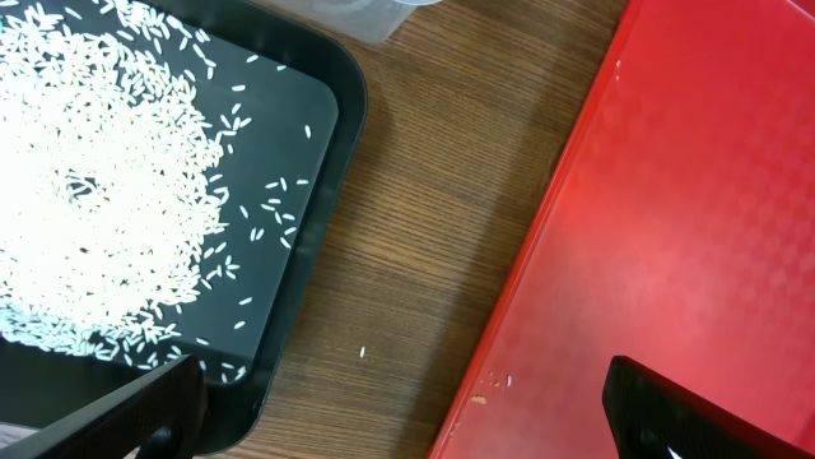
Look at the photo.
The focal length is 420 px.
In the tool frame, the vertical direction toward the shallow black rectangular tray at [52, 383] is down.
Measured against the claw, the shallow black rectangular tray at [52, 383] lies left.
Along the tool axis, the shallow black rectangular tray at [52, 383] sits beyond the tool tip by 0.066 m.
